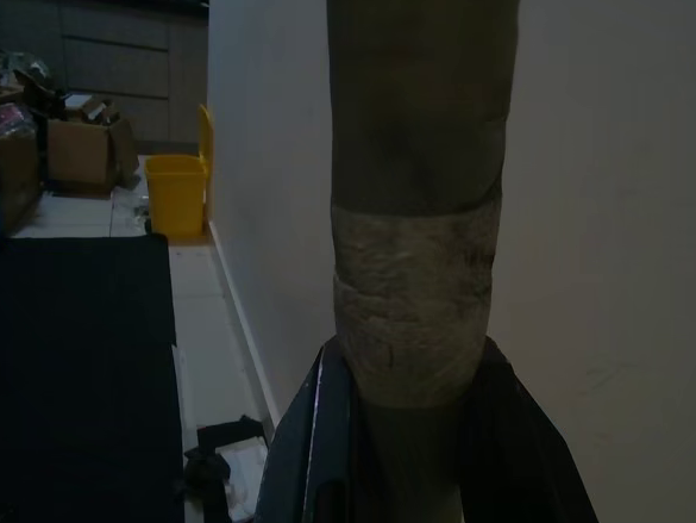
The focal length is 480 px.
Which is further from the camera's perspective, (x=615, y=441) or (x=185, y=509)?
(x=185, y=509)

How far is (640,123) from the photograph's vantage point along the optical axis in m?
0.252

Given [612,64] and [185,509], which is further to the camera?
[185,509]

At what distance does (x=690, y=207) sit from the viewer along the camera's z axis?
0.232 m

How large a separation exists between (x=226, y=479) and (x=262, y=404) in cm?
17.6

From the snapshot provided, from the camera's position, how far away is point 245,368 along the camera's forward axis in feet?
3.959

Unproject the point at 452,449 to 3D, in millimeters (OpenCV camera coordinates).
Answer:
(17, 30, 78)

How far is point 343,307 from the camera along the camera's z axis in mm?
75

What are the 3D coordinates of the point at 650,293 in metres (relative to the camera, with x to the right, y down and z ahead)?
(0.161, 0.017, 0.253)

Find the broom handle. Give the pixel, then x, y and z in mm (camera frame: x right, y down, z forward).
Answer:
(418, 268), at (10, 1, 71)

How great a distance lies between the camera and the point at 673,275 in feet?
0.791

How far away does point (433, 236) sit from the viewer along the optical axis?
0.068 m

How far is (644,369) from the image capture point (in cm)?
25.8

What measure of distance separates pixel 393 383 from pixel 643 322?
240mm

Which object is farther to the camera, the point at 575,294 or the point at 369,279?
the point at 575,294

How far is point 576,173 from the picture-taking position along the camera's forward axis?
0.952 feet
